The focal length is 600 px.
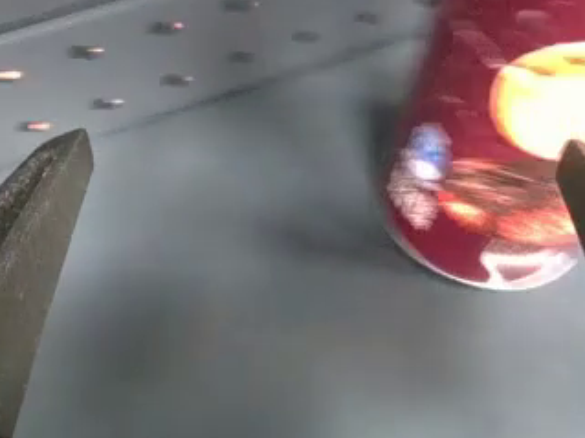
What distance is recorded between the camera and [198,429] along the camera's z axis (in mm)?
165

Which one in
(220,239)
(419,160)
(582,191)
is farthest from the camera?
(220,239)

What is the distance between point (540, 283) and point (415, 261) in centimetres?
3.8

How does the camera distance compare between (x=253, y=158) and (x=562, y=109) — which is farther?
(x=253, y=158)

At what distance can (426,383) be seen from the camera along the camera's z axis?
0.579 feet

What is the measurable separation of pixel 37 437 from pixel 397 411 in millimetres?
98

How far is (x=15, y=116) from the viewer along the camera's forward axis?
18.7 centimetres

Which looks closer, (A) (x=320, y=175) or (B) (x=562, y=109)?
(B) (x=562, y=109)

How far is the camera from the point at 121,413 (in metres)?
0.166

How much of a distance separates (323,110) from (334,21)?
0.106ft

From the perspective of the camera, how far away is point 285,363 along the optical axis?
0.176 metres

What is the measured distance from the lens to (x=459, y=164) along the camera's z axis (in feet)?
0.490

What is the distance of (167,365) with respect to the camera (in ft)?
0.569

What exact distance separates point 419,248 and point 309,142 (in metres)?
0.057

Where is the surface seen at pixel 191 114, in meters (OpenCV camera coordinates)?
(-0.036, -0.038, 0.216)

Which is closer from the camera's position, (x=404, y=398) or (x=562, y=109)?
(x=562, y=109)

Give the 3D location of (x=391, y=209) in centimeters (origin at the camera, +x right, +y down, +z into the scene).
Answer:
(3.1, -0.3, 18.9)

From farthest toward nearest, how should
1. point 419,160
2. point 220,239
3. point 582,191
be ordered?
point 220,239
point 419,160
point 582,191

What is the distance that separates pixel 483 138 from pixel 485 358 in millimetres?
74

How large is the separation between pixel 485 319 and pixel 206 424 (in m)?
0.088

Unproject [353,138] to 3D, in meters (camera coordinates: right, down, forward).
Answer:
(0.022, -0.029, 0.214)

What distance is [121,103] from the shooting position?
201mm

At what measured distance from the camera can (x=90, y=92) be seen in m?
0.193
